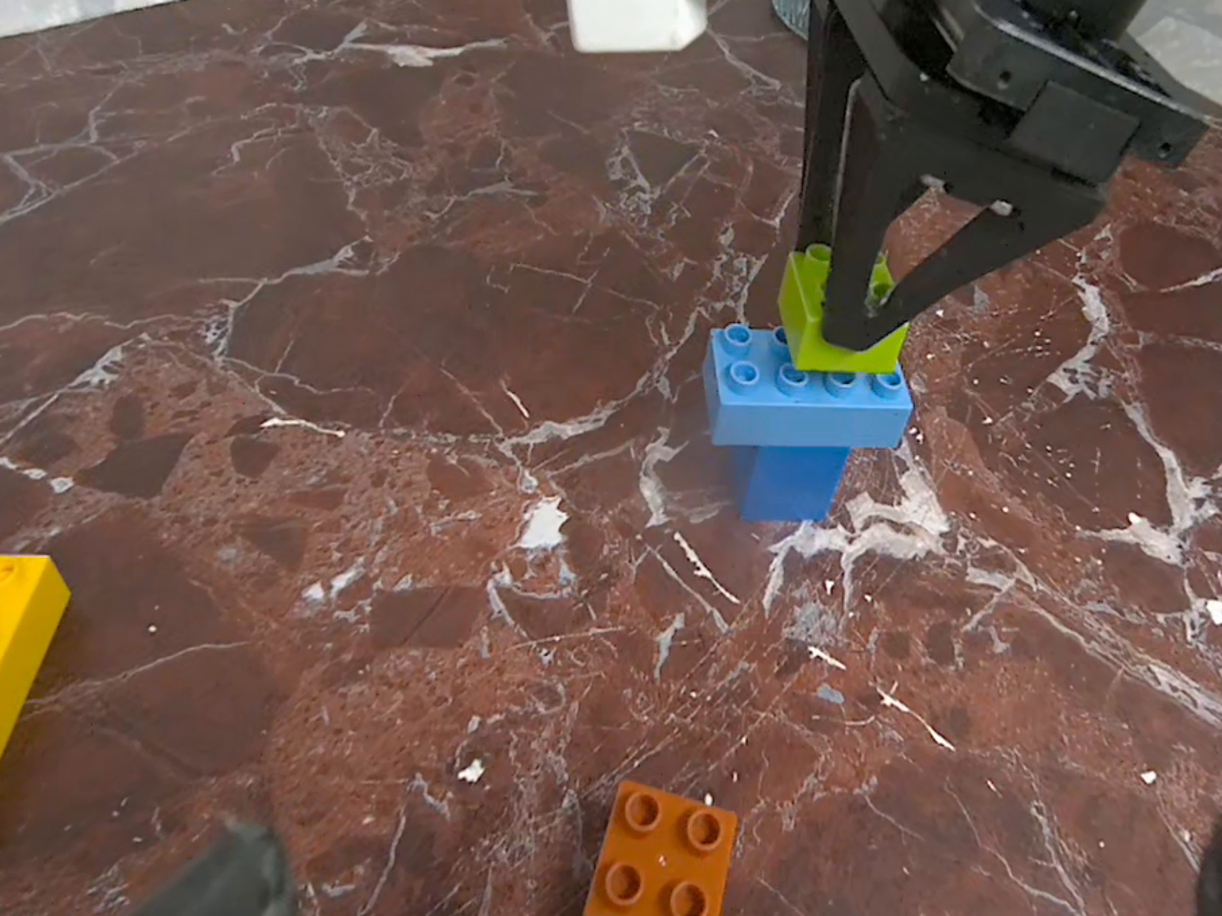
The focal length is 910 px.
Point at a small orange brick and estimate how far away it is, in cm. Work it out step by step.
Position in the image: (662, 872)
Opposite edges: (599, 861), (722, 897)
Span in pixels = sqrt((722 - 599)**2 + (897 - 861)**2) = 128 px
Actual span ~ 3.1 cm
Depth = focal length * actual span / span in pixels = 910 * 3.1 / 128 = 22.0 cm
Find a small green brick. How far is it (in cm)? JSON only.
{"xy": [833, 361], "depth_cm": 27.7}
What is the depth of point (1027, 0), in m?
0.200
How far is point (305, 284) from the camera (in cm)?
36.2
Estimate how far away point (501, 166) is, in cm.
43.7
